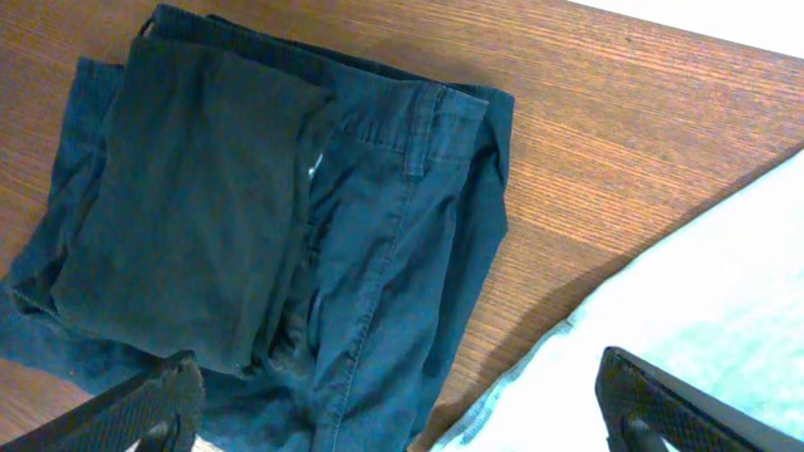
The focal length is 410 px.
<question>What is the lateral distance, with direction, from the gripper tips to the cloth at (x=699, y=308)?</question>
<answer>17.4 cm right</answer>
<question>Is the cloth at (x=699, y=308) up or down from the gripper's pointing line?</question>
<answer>Down</answer>
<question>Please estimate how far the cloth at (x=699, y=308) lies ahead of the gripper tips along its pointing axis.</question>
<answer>Approximately 12.2 cm</answer>
